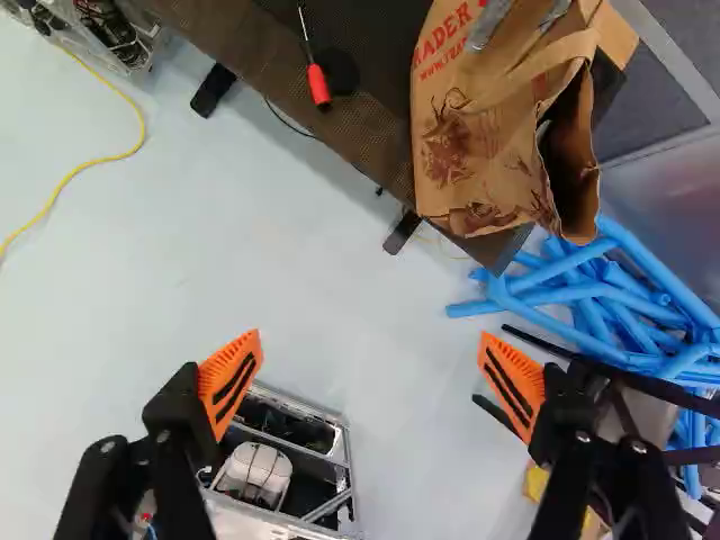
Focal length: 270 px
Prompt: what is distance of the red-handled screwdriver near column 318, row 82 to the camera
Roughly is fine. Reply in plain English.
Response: 43cm or so.

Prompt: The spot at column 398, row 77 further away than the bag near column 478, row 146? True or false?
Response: true

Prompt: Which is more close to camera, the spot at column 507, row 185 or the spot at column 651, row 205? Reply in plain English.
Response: Closer: the spot at column 507, row 185

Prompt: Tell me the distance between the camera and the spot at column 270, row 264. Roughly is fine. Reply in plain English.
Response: Close to 108cm.

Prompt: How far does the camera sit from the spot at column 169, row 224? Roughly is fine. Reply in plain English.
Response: 101cm or so.

